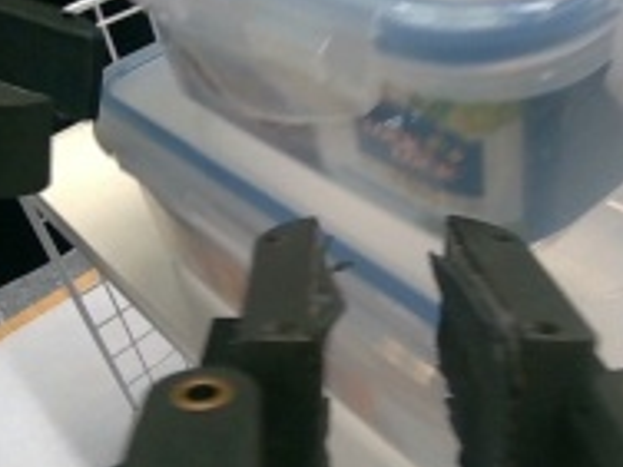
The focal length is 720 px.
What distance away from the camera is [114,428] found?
45.4cm

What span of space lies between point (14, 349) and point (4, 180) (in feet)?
1.37

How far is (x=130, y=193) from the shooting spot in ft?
0.95

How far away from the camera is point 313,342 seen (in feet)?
0.25

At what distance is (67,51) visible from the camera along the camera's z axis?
0.17m

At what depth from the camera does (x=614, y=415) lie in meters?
0.07

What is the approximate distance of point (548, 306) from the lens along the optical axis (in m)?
0.08

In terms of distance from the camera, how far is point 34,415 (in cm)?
47.5

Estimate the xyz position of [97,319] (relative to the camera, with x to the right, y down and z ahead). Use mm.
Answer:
(-158, 64, 535)

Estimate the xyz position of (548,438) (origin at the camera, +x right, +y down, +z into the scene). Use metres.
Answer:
(0.025, 0.022, 0.075)

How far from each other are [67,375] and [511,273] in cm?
46.2

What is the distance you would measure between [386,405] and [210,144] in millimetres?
76

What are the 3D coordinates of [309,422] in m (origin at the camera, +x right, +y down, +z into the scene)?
(0.000, 0.020, 0.076)

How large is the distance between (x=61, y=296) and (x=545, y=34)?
20.46 inches

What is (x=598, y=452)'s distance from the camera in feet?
0.22

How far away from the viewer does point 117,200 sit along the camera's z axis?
0.29 meters

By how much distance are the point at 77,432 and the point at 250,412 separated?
0.43m
